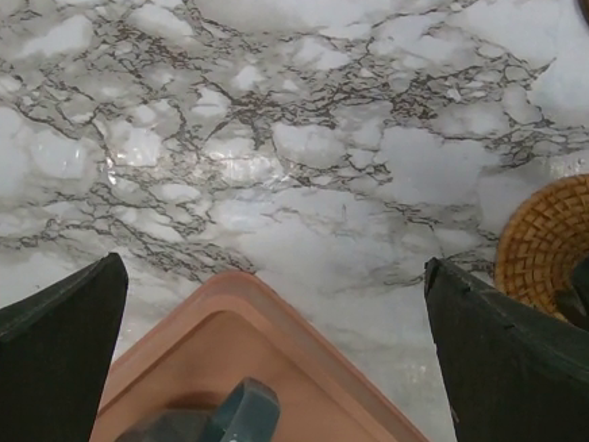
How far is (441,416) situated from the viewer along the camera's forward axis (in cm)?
29.5

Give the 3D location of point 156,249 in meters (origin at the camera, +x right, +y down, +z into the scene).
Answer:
(-0.076, 0.015, 0.290)

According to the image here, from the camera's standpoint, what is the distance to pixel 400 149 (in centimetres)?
28.6

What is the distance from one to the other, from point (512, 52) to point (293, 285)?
17.4 centimetres

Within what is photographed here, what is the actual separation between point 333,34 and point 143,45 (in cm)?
10.2

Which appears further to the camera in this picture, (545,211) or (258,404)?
(545,211)

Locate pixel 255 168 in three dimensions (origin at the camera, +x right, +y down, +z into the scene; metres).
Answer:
(-0.021, -0.029, 0.287)

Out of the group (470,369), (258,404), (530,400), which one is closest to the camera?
(530,400)

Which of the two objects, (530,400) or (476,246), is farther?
(476,246)

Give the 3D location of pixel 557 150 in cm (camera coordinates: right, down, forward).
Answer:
(14.3, -3.8, 28.6)

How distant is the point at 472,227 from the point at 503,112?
6.5cm

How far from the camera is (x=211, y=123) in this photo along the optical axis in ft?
0.936

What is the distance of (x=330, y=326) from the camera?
0.958 ft

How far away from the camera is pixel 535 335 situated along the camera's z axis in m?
0.091

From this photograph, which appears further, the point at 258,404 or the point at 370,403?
the point at 370,403

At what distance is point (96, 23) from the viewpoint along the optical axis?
0.282m

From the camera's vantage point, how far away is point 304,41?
28.2cm

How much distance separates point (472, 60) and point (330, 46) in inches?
3.04

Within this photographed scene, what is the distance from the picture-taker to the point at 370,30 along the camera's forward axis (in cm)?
28.2

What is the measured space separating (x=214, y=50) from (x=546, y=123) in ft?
0.606

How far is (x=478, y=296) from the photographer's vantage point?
4.42 inches

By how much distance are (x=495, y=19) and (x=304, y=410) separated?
0.232 metres

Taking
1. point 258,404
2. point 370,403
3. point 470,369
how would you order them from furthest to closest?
point 370,403
point 258,404
point 470,369
